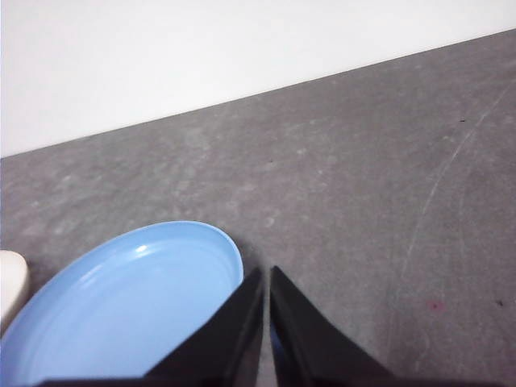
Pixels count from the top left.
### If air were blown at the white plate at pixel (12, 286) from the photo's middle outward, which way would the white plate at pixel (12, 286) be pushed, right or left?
left

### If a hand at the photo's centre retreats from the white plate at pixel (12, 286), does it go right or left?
right

